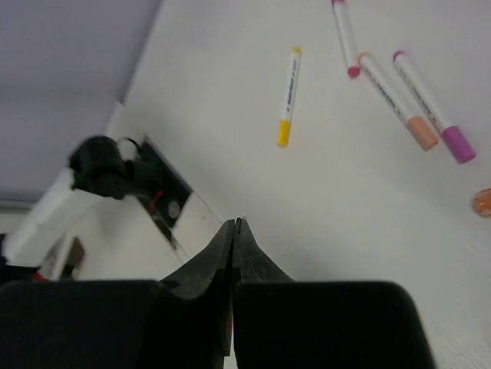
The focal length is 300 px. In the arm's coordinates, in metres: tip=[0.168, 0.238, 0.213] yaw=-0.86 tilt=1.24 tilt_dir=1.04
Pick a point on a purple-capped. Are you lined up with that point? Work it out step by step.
Purple-capped: at (433, 108)
Where the gripper would land, going straight down: (376, 240)
Error right in the image ≈ 0.063 m
Error up in the image ≈ 0.108 m
Image right, in the arm's axes = (cos(yaw), sin(yaw)) = (cos(-0.86), sin(-0.86)) = (0.652, -0.758)
Image up, in the arm's axes = (-sin(yaw), cos(yaw)) = (0.758, 0.652)
Move = error right * image right + error up * image up = 0.063 * (0.652, -0.758) + 0.108 * (0.758, 0.652) = (0.123, 0.023) m
New position = tip + move = (0.168, 0.238) + (0.123, 0.023) = (0.291, 0.261) m
Distance to move = sqrt(0.123^2 + 0.023^2) = 0.125 m
Lined up (within 0.02 m)? 0.125 >= 0.02, so no
